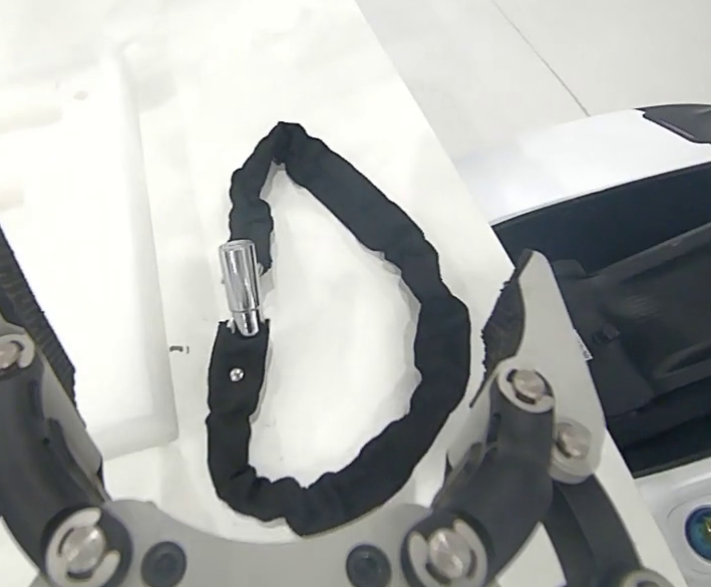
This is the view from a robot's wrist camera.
In camera coordinates, the spot at <691, 188> has a depth of 693 mm.
Between the spot at <263, 89> and the spot at <467, 44>, the object deeper in the scene is the spot at <467, 44>.
Measured from the camera, the spot at <494, 488> is 79 mm away.
